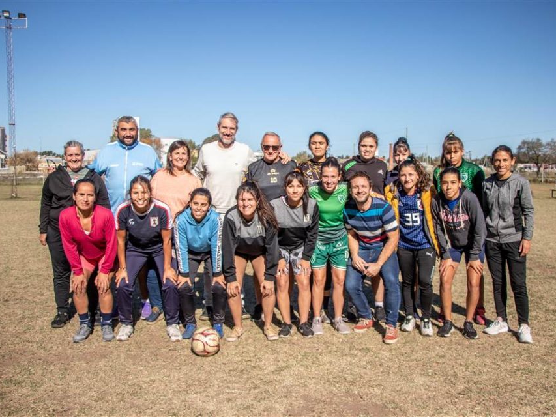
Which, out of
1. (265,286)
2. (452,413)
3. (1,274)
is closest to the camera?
(452,413)

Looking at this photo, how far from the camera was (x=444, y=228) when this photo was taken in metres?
5.11

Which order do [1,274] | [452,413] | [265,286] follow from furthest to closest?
[1,274], [265,286], [452,413]

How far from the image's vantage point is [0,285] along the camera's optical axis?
7394 millimetres

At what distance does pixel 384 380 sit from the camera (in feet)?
13.3

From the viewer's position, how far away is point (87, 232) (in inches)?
198

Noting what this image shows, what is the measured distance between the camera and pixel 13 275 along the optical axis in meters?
8.01

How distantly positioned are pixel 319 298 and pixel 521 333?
2.34m

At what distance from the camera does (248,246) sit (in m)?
5.11

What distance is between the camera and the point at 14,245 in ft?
35.9

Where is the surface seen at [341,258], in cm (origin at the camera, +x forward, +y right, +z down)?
(531, 78, 62)

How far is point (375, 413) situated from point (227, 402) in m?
1.24

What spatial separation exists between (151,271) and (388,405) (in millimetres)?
3328

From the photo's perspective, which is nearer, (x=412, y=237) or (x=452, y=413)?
(x=452, y=413)

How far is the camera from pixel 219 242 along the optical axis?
520cm

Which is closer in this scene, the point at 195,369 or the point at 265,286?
the point at 195,369

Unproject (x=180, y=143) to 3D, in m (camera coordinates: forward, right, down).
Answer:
(5.54, -1.24, -0.84)

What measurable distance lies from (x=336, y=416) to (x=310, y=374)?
72cm

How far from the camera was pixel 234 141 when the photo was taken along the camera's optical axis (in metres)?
5.90

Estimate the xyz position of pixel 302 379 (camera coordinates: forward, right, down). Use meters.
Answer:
(4.09, 0.23, 1.63)

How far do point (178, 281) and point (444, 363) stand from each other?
10.2ft

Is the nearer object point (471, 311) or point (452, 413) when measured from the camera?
point (452, 413)

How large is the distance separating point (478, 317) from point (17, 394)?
519 cm
